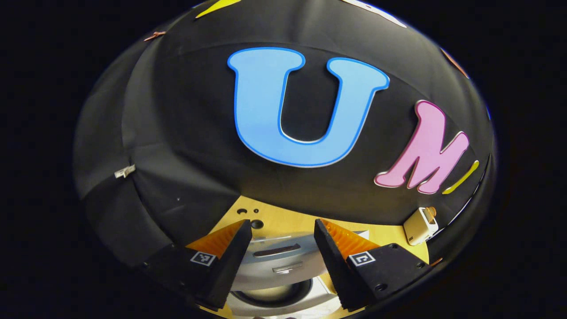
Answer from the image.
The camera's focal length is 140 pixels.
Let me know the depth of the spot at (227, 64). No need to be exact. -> Approx. 23cm.
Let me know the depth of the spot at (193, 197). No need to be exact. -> Approx. 57cm.
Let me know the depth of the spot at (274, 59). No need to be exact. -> Approx. 22cm.
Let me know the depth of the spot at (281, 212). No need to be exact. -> Approx. 62cm.
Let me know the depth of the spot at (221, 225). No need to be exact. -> Approx. 49cm.
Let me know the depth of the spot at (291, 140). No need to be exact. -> Approx. 33cm.
